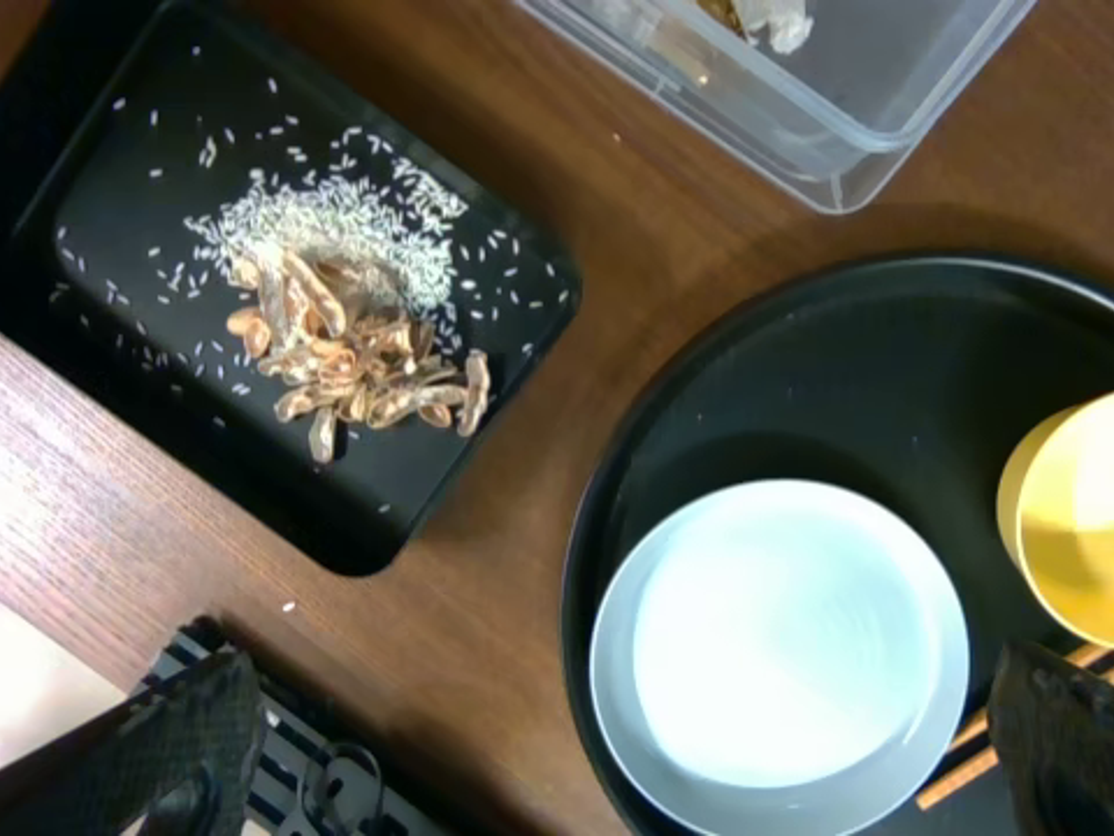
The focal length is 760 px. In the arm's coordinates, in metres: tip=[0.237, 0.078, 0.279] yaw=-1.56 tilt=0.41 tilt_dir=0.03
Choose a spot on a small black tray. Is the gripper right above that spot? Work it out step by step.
Small black tray: at (871, 384)
Spot straight below the gripper: (636, 459)
Error right in the image ~ 0.118 m
Error up in the image ~ 0.040 m
Image right, in the arm's axes = (cos(yaw), sin(yaw)) = (cos(-1.56), sin(-1.56)) = (0.011, -1.000)
Image up, in the arm's axes = (-sin(yaw), cos(yaw)) = (1.000, 0.011)
Move = error right * image right + error up * image up = 0.118 * (0.011, -1.000) + 0.040 * (1.000, 0.011) = (0.041, -0.118) m
Target = tip + move = (0.237, 0.078) + (0.041, -0.118) = (0.278, -0.040) m
Distance to move = sqrt(0.041**2 + (-0.118)**2) = 0.125 m
Lined up (within 0.02 m)? 0.125 >= 0.02, so no
